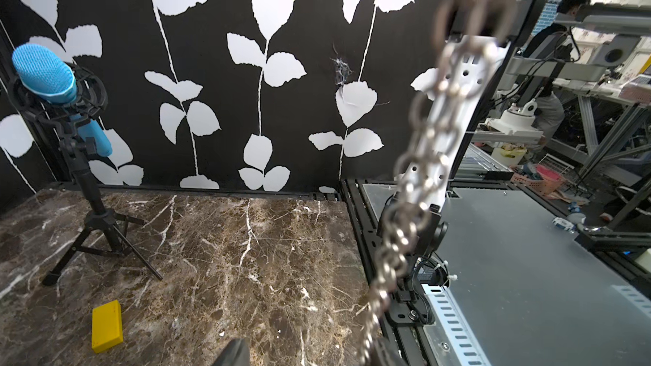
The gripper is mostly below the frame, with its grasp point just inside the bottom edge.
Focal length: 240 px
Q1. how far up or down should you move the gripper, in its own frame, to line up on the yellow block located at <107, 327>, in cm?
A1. The up/down move of the end effector in its own frame that lines it up with the yellow block located at <107, 327> is 18.4 cm down.

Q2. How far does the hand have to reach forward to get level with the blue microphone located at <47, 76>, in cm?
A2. About 25.6 cm.

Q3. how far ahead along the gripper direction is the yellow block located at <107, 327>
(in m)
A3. About 0.157 m, forward only.

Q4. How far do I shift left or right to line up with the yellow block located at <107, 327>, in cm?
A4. For the yellow block located at <107, 327>: 26.1 cm to the left.

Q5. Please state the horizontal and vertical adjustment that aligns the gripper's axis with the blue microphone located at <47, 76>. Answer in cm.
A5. In gripper coordinates, pointing the fingers straight at the blue microphone located at <47, 76> calls for a shift of 30.3 cm to the left and 9.2 cm up.

